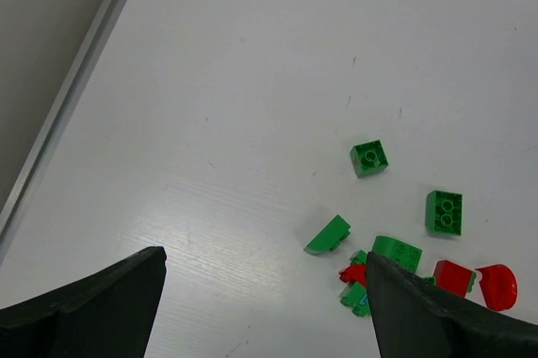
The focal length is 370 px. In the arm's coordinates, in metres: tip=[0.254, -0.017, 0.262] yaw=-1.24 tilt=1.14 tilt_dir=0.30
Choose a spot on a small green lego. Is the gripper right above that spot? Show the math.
Small green lego: at (404, 253)
Where the gripper would land: (254, 292)
Gap right in the picture ~ 0.157 m
Gap up in the picture ~ 0.040 m
Picture right, in the arm's axes = (cos(yaw), sin(yaw)) = (cos(-1.24), sin(-1.24)) = (0.325, -0.946)
Picture up, in the arm's axes = (-sin(yaw), cos(yaw)) = (0.946, 0.325)
Move = gap right * picture right + gap up * picture up = 0.157 * (0.325, -0.946) + 0.040 * (0.946, 0.325) = (0.089, -0.136) m
New position = tip + move = (0.254, -0.017) + (0.089, -0.136) = (0.343, -0.153) m
Length of the move = sqrt(0.089**2 + (-0.136)**2) = 0.163 m
Lined up (within 0.02 m)? 0.163 >= 0.02, so no
